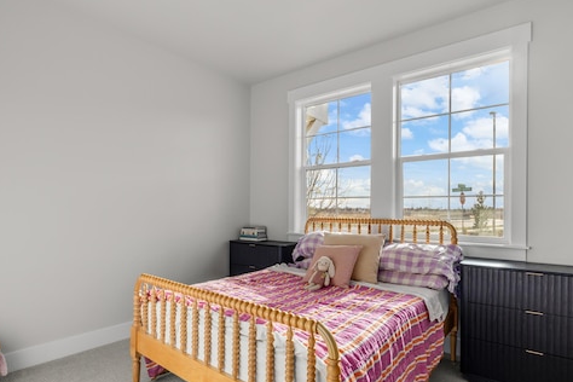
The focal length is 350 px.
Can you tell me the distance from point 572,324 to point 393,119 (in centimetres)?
208

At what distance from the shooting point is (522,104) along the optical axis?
2912 millimetres

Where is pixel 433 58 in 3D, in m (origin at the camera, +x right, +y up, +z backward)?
(1.27, 1.15, -3.31)

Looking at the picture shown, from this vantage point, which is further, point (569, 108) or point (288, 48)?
point (288, 48)

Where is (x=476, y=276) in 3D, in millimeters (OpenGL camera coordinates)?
(1333, -609, -2592)

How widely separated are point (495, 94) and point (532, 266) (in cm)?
142

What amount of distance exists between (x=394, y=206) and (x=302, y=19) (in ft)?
6.13

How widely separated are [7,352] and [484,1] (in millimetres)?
4517

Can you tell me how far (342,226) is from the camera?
147 inches

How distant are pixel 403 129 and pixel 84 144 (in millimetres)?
2912

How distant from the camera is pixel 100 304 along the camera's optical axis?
9.87 feet

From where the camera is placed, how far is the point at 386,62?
11.7 feet

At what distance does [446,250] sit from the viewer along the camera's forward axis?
2.83 metres

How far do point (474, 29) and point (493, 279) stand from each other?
2028mm

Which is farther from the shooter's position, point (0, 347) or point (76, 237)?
point (76, 237)

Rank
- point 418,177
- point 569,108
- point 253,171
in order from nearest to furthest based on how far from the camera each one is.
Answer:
point 569,108
point 418,177
point 253,171

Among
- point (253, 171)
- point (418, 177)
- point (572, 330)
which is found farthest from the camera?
point (253, 171)

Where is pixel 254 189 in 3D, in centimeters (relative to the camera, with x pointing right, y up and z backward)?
(-43, 2, -457)

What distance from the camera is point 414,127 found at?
11.4 feet

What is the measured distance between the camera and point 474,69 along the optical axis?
324cm

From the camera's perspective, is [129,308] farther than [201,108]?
No

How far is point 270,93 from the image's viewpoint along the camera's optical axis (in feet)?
14.7

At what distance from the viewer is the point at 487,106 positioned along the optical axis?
3.14m
